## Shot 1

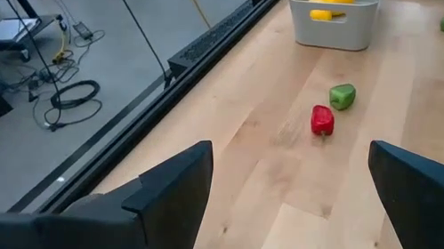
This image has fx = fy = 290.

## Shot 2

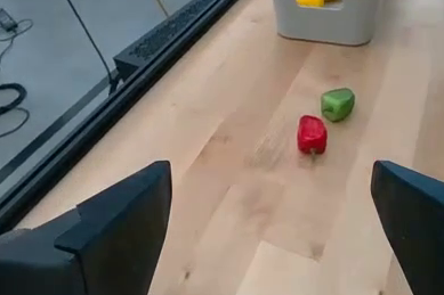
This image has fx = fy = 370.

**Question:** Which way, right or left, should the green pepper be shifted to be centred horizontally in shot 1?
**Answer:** left

